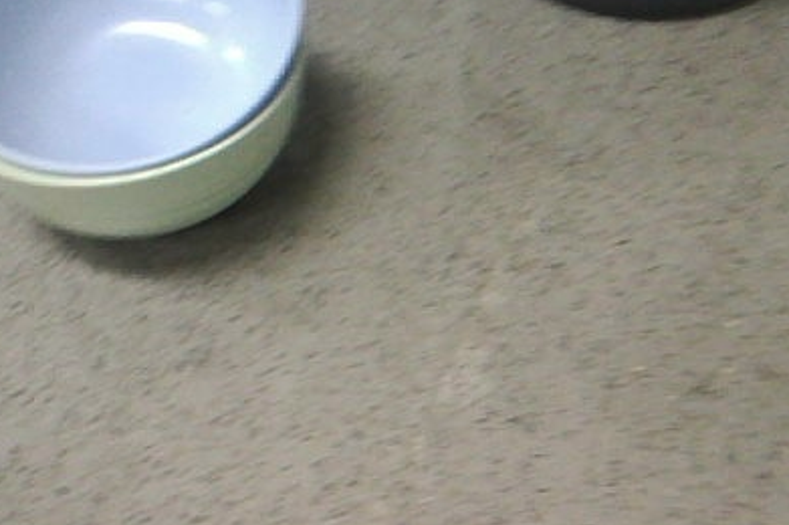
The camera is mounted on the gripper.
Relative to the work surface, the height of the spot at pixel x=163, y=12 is 0.03m.
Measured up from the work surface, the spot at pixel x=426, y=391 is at 0.00m.
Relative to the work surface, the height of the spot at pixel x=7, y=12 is 0.06m.
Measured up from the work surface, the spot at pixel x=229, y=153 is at 0.05m.
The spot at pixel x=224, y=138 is 0.06m above the work surface.
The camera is 0.28m above the work surface.
